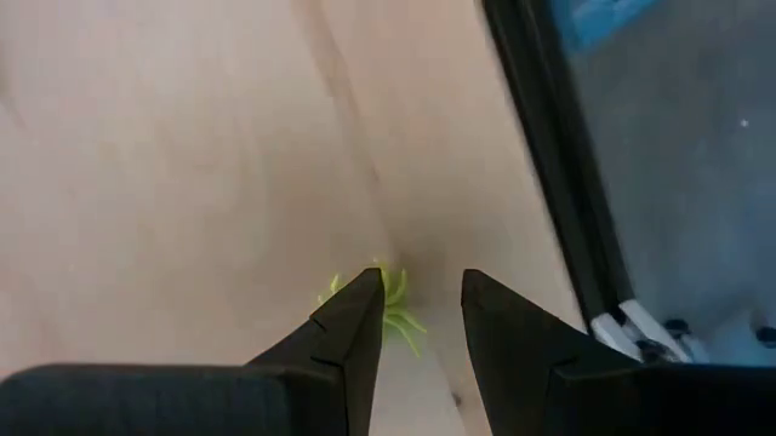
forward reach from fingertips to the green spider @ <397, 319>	0.8 cm
